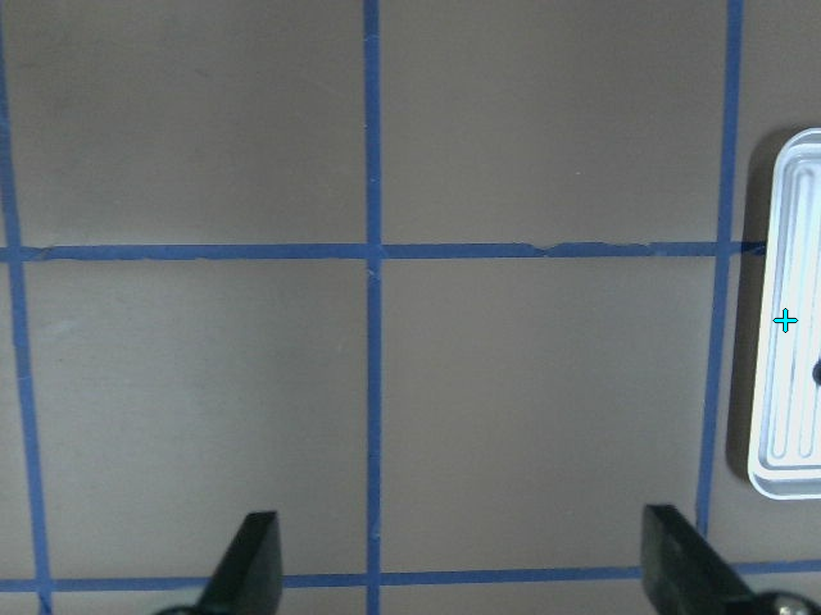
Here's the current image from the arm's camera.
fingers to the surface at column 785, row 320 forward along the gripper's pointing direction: 26.4 cm
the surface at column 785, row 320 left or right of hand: right
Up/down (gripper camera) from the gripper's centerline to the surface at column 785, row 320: up
